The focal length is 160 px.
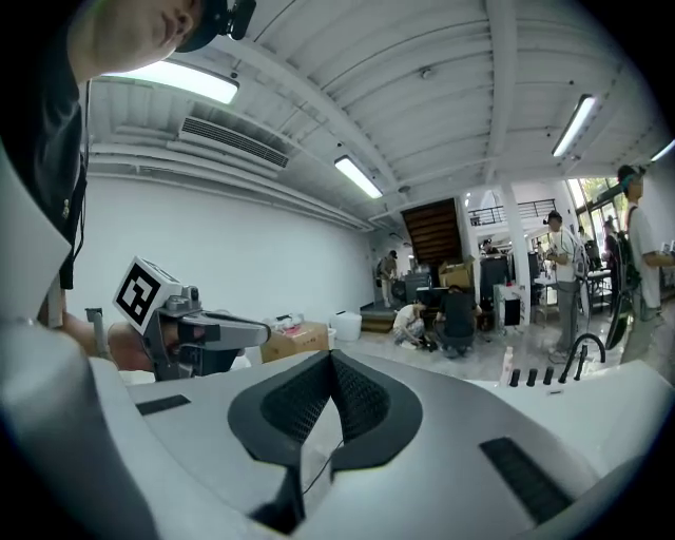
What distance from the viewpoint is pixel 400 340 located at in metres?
2.37

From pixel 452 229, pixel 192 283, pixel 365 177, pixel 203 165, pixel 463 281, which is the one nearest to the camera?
pixel 203 165

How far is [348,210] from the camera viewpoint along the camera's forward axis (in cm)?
338.4

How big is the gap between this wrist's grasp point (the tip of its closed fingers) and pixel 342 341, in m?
3.11

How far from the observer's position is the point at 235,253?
191.9cm

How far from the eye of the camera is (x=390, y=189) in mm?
2590

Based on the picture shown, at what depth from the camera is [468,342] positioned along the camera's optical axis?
1.51 m

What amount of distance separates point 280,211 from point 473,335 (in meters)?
3.31

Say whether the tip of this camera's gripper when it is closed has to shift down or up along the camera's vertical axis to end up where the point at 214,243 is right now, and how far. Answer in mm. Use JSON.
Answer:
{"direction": "up", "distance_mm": 421}

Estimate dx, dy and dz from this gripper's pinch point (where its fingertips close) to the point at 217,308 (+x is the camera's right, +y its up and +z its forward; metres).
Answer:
(-1.415, -0.386, 1.573)

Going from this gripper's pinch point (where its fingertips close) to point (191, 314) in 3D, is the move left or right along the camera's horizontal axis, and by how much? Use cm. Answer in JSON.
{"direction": "left", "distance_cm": 16.6}

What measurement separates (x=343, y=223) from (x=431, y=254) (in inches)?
108.20

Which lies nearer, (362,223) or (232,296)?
(232,296)

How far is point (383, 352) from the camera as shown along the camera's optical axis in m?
2.27

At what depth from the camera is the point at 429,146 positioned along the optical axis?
1673mm

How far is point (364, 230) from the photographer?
14.280 feet

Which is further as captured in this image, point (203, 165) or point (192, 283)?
point (192, 283)

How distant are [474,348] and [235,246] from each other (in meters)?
3.63

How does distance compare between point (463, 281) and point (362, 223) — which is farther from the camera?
point (362, 223)

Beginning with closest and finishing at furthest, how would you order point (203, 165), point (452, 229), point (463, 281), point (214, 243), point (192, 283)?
point (203, 165)
point (192, 283)
point (214, 243)
point (463, 281)
point (452, 229)

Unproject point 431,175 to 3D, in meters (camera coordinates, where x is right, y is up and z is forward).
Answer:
(1.538, 1.530, 2.065)

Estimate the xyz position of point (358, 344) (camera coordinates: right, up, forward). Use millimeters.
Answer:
(429, -1296, 2724)

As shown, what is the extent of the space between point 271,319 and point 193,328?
2.30m

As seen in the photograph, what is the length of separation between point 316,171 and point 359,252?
8.413 ft

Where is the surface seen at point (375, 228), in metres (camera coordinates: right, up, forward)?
(1.156, 1.227, 4.268)

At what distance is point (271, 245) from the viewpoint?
2.35 meters

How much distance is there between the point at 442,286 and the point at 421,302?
0.73 meters
